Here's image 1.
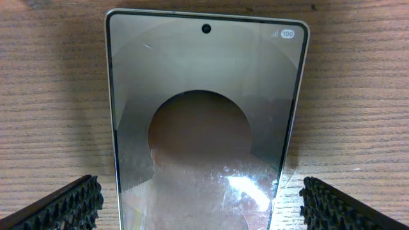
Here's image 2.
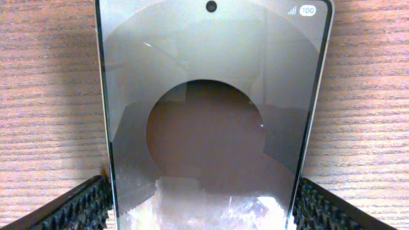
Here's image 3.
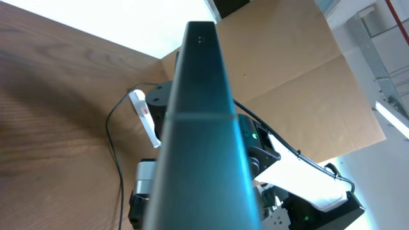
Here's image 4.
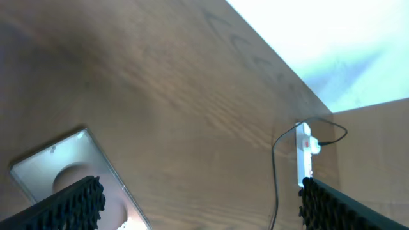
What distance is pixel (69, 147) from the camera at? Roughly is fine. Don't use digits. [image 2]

Nine centimetres.

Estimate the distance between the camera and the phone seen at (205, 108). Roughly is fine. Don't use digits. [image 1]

Nine centimetres.

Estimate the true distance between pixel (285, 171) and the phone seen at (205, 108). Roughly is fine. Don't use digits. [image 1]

Five centimetres.

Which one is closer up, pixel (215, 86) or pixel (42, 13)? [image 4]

Pixel (42, 13).

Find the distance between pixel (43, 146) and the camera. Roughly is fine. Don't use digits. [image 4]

Twenty-two centimetres.

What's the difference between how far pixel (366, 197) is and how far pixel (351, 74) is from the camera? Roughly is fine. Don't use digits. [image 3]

Two hundred twenty-one centimetres.

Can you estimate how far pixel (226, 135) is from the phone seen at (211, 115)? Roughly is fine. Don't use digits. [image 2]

One centimetre.

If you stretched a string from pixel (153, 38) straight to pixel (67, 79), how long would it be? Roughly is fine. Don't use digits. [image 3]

Forty-eight centimetres.

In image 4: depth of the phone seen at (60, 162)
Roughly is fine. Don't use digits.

Twenty-three centimetres.

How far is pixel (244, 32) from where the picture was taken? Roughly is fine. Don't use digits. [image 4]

Fifty-nine centimetres.

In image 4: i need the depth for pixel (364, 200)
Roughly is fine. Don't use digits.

Eighty-seven centimetres.

